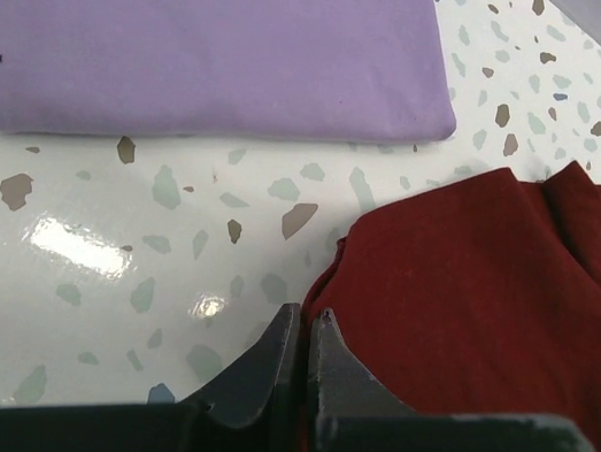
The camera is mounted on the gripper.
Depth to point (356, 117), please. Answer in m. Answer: 0.249 meters
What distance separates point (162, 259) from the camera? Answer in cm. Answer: 22.2 centimeters
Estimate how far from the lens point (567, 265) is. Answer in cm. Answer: 28.6 centimeters
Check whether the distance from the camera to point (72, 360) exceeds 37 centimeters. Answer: No
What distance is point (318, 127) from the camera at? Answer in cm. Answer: 24.3 centimeters
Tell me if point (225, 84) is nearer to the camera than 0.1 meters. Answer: No
